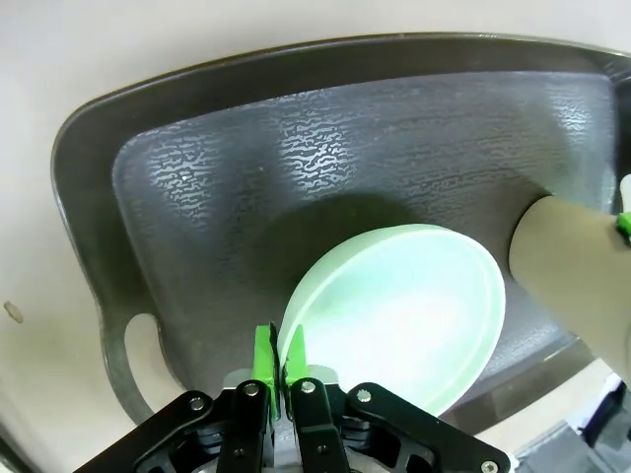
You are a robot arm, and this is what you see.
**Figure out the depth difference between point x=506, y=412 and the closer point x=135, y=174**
10.2 cm

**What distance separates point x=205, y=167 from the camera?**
15.6 cm

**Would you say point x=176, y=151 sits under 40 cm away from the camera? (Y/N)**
Y

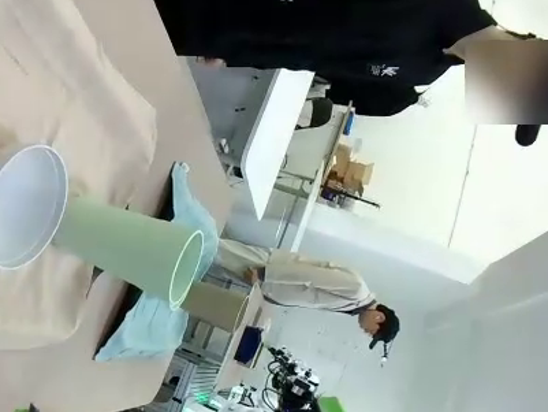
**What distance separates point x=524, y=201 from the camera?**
438.1 cm

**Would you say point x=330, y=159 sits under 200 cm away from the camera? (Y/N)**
N

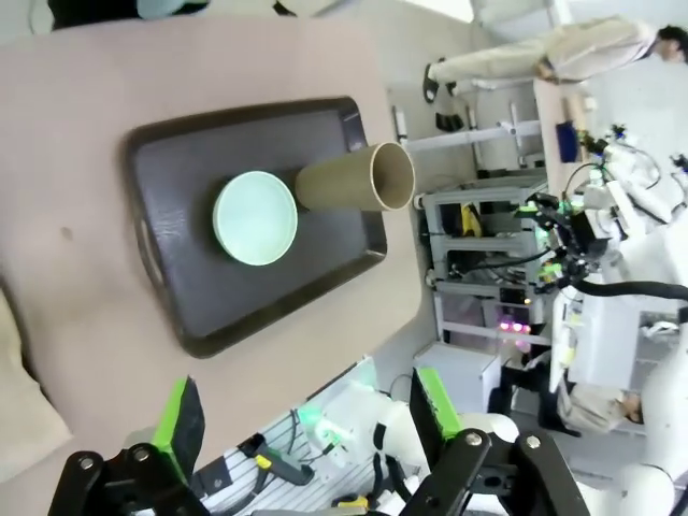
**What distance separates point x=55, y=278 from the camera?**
34.8 cm

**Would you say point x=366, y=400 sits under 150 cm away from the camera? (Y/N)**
Y

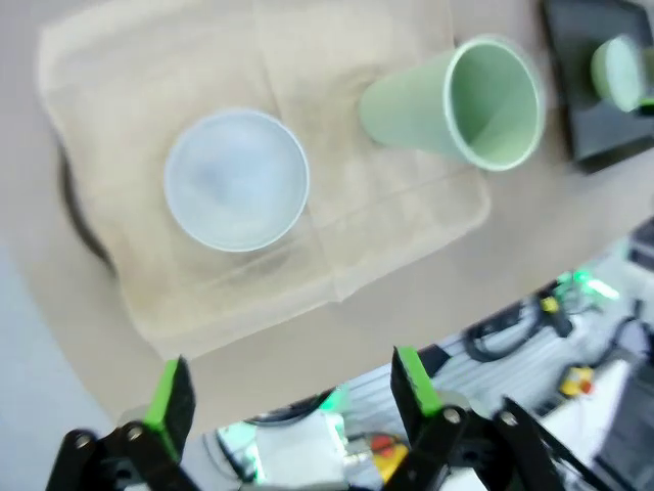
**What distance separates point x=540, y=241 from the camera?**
46.8 cm

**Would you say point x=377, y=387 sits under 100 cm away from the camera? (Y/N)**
Y

